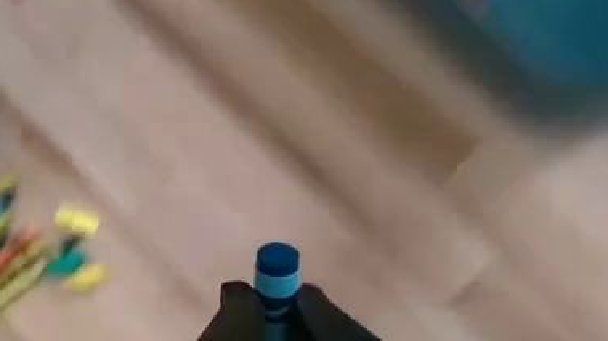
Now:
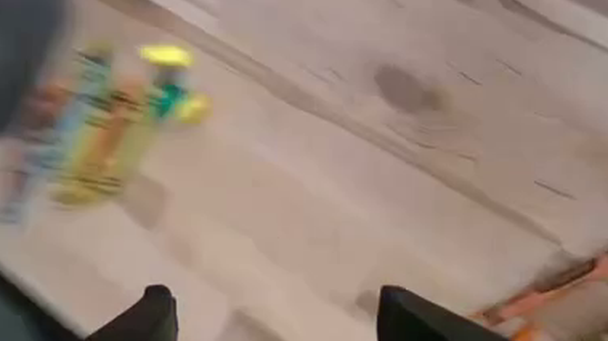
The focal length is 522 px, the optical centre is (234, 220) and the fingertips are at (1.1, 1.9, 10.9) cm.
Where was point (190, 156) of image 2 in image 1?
[68, 322]
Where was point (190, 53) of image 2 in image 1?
[98, 224]
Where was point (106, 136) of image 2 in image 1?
out of view
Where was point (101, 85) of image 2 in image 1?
out of view
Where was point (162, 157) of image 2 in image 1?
[37, 315]
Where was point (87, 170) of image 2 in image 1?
out of view
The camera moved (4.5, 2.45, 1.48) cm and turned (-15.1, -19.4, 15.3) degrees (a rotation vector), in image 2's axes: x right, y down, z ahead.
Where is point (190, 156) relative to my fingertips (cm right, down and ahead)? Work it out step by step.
In image 1: (68, 322)
Lens distortion: small
Corrected for the turn = (68, 322) rotated by (15.1, 19.4, -15.3) degrees = (263, 197)
Disparity in x = 263 - 190 = 73 px
Pixels from centre = 263 - 234 = 29 px
Depth = (focal length * move right - pixels from centre * move ahead) / disparity = (522 * 4.5 - 29 * 1.48) / 73 = (2349 - 42.92) / 73 = 2306.08 / 73 = 31.6 cm
Right of the camera = (x - centre x) * depth / focal length = (190 - 234) * 31.6 / 522 = -2.7 cm
Down from the camera = (y - centre y) * depth / focal length = (156 - 220) * 31.6 / 522 = -3.9 cm
From the fingertips = (right, down, depth) - fingertips = (-2.7, -3.9, 31.6) - (1.1, 1.9, 10.9) = (-3.8, -5.8, 20.7) cm
Would the fingertips close on that exact spot? no
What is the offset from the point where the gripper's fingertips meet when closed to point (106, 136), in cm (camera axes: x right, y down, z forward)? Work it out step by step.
In image 1: out of view, so can't triangulate
Estimated depth: about 33.7 cm
Right of the camera = (x - centre x) * depth / focal length = (106 - 234) * 33.7 / 522 = -8.3 cm
Down from the camera = (y - centre y) * depth / focal length = (136 - 220) * 33.7 / 522 = -5.4 cm
From the fingertips = (right, down, depth) - fingertips = (-8.3, -5.4, 33.7) - (1.1, 1.9, 10.9) = (-9.4, -7.3, 22.8) cm
Would the fingertips close on that exact spot? no
